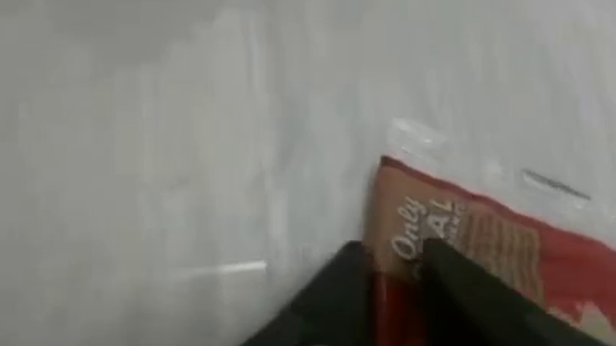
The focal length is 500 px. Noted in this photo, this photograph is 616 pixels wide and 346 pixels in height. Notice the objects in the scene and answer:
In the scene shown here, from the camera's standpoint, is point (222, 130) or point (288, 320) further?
point (222, 130)

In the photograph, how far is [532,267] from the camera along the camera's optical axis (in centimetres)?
11.4

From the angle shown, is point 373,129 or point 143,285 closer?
point 143,285

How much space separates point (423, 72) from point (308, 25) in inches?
1.27

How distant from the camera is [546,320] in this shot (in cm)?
6.6

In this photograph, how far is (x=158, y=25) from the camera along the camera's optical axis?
0.111m

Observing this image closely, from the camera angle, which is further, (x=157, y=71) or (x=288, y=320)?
(x=157, y=71)

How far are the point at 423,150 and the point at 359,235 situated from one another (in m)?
0.028

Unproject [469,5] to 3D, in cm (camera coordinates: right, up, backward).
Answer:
(4.8, 5.0, -14.5)

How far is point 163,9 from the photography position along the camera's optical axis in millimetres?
113

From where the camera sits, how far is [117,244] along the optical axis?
0.094 m

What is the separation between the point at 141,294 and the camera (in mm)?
92

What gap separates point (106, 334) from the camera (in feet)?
0.291

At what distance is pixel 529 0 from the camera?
15.4 cm

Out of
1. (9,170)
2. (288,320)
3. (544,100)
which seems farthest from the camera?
(544,100)

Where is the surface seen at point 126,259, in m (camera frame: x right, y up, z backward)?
(-0.033, -0.016, -0.094)

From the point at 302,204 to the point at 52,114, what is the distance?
52 millimetres

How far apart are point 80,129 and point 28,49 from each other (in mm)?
19

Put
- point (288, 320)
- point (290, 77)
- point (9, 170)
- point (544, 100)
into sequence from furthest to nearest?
point (544, 100) > point (290, 77) > point (9, 170) > point (288, 320)

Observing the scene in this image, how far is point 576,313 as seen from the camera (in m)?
0.113

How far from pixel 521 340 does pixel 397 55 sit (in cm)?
8.6

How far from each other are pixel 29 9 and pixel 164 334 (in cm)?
7.0

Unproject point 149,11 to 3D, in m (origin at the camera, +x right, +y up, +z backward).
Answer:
(-0.035, 0.036, -0.112)
